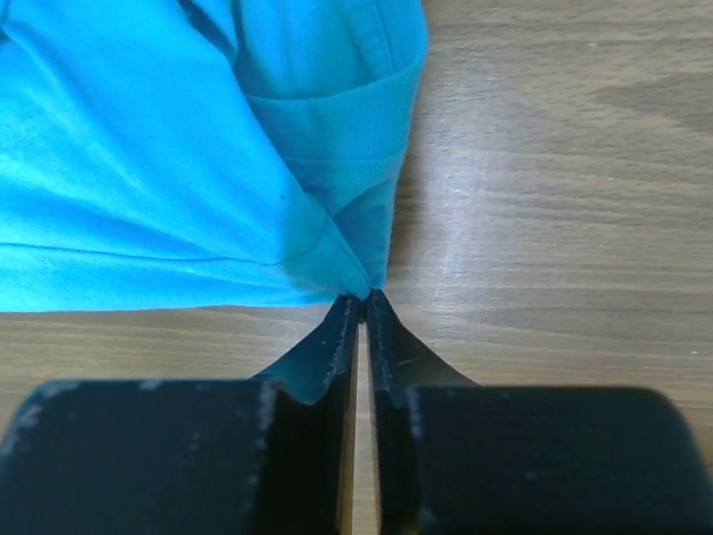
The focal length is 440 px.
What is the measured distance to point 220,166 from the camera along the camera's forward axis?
12.9 centimetres

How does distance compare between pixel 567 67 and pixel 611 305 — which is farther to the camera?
pixel 611 305

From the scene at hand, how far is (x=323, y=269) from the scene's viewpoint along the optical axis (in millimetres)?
142

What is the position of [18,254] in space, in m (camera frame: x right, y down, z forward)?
(-0.122, -0.003, 0.150)

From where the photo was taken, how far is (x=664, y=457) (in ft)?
0.098

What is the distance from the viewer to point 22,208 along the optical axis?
14.0 cm

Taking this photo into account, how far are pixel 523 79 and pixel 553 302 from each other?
8.5cm

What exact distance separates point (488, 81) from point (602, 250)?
0.076 meters

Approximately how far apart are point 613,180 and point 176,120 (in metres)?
0.143

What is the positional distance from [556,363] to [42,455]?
18.8 centimetres

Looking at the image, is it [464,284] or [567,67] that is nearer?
[567,67]

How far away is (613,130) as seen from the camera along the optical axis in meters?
0.139

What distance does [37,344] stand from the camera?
0.616 ft

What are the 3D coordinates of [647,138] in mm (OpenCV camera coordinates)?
(94, -41, 140)

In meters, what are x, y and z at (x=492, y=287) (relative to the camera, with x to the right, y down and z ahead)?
(0.051, 0.009, 0.166)

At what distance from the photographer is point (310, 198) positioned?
132 mm

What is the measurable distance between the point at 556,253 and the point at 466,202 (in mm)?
41

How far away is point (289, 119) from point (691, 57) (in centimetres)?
12.3

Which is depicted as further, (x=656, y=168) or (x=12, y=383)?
(x=12, y=383)

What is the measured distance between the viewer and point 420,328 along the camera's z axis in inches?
6.88

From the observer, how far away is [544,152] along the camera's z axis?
0.142 meters
